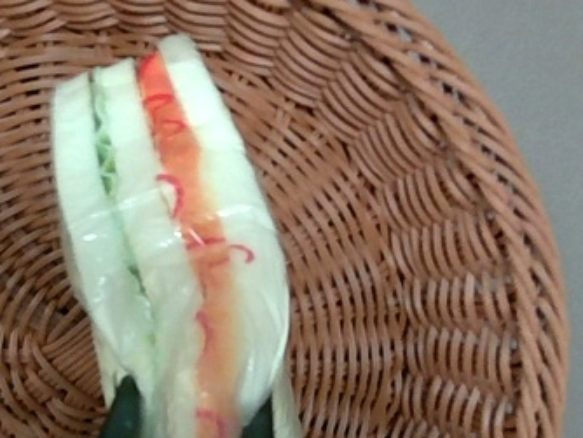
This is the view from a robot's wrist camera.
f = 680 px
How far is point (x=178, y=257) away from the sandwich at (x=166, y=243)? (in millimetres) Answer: approx 5 millimetres
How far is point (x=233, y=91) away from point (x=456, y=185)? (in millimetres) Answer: approx 81 millimetres
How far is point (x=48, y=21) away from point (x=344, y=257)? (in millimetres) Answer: approx 130 millimetres
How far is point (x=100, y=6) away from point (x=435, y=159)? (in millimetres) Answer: approx 119 millimetres
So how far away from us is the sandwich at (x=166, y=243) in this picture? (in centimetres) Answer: That's 15.4 centimetres.
